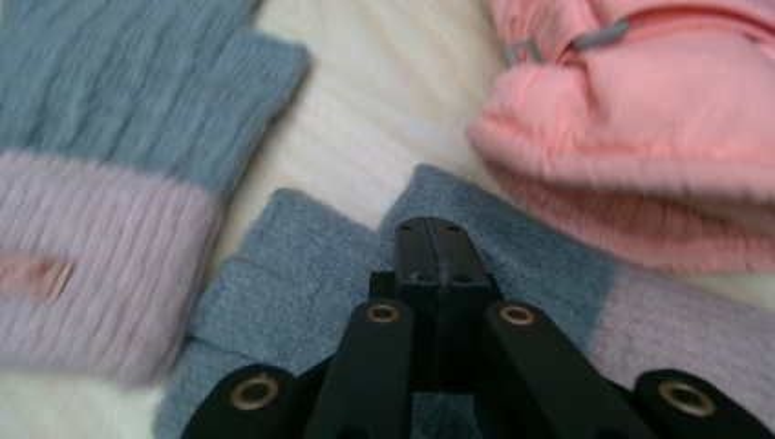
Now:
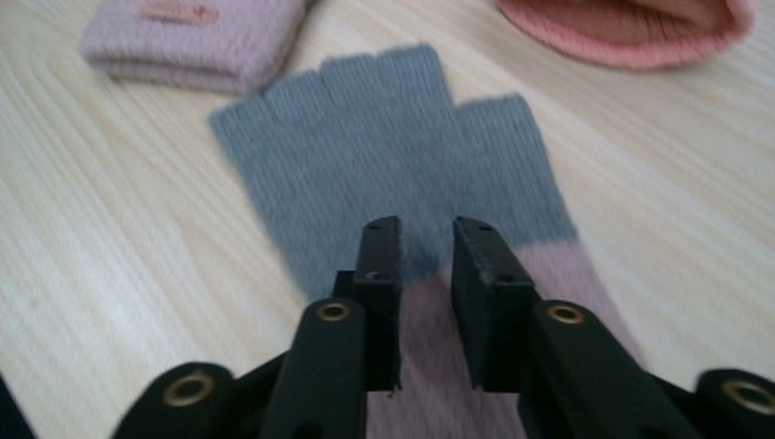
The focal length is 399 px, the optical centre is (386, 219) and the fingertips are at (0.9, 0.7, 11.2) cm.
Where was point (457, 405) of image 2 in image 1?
out of view
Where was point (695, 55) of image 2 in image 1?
[768, 263]
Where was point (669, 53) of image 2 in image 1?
[731, 256]
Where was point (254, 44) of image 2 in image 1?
[134, 326]
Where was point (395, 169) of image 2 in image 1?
out of view
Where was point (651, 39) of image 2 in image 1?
[706, 235]
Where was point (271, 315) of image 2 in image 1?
out of view
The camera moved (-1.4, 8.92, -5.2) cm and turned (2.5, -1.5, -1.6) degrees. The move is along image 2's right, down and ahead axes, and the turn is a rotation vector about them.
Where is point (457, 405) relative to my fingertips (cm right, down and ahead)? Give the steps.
Match in image 1: out of view, so can't triangulate
Depth: about 11.9 cm
Right of the camera = (x - centre x) * depth / focal length = (457 - 386) * 11.9 / 399 = 2.1 cm
Down from the camera = (y - centre y) * depth / focal length = (405 - 219) * 11.9 / 399 = 5.5 cm
Offset = (right, down, depth) - fingertips = (2.1, 5.5, 11.9) - (0.9, 0.7, 11.2) = (1.2, 4.8, 0.7) cm
Would closing now pinch that exact spot? no
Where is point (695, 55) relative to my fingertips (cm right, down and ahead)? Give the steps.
Match in image 1: (768, 263)
Lens distortion: small
Without the rotation = (768, 263) rotated by (-2.5, 1.5, 1.6) degrees = (789, 293)
Shift in y = 293 - 55 = 238 px
Pixels from centre = 293 - 219 = 74 px
Depth = (focal length * move down - pixels from centre * move ahead) / shift = (399 * 8.92 - 74 * (-5.2)) / 238 = (3559.08 - (-384.8)) / 238 = 3943.88 / 238 = 16.6 cm
Right of the camera: about 13.0 cm
Down from the camera: about -6.9 cm
Offset = (right, down, depth) - fingertips = (13.0, -6.9, 16.6) - (0.9, 0.7, 11.2) = (12.1, -7.6, 5.4) cm
Would closing now pinch that exact spot? no
